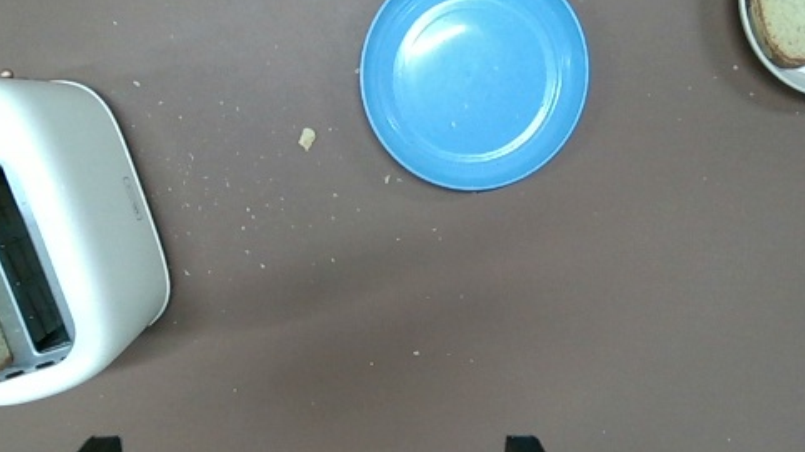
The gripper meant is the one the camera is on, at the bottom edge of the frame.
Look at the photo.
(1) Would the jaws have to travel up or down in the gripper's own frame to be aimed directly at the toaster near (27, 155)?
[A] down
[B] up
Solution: [B] up
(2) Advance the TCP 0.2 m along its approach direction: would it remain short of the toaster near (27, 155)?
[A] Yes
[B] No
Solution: [A] Yes
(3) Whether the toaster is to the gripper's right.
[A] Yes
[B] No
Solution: [B] No
